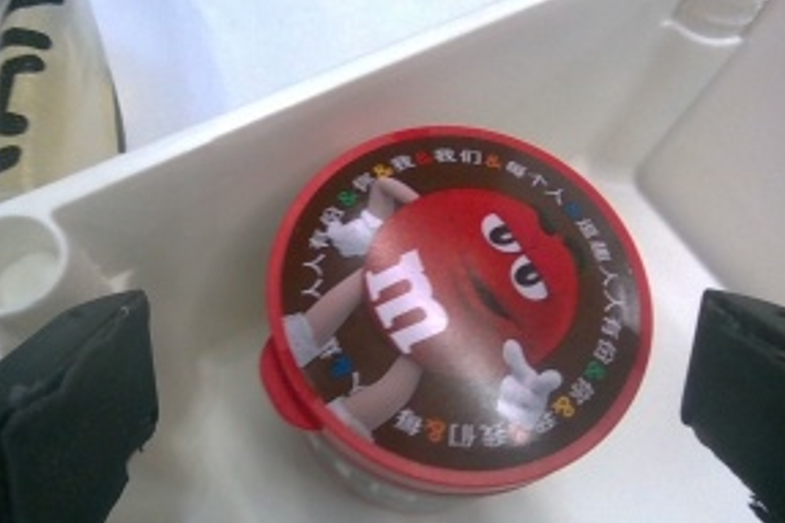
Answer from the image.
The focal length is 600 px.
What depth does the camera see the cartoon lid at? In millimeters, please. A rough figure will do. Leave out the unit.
94
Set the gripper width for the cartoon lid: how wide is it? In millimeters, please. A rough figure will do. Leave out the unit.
62
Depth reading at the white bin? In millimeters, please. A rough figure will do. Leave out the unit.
162
